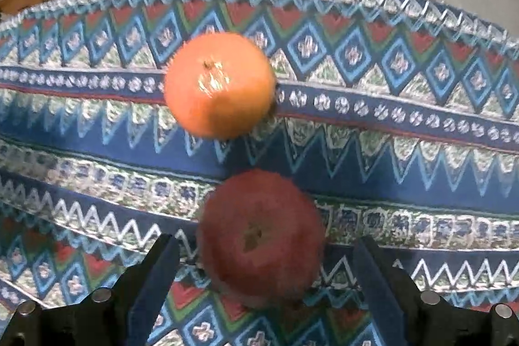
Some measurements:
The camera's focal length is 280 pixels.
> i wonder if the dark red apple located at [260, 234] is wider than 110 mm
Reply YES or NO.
NO
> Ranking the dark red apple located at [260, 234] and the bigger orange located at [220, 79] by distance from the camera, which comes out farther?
The bigger orange
